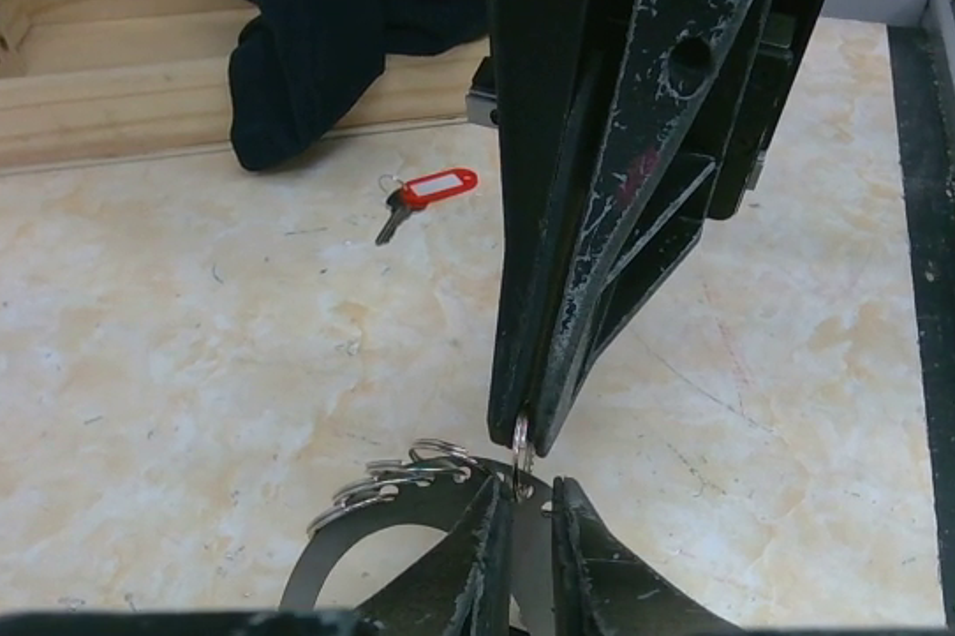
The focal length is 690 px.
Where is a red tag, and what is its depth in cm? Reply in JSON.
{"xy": [443, 185], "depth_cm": 41.6}
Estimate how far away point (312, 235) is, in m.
0.391
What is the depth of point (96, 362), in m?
0.331
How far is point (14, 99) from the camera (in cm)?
40.4
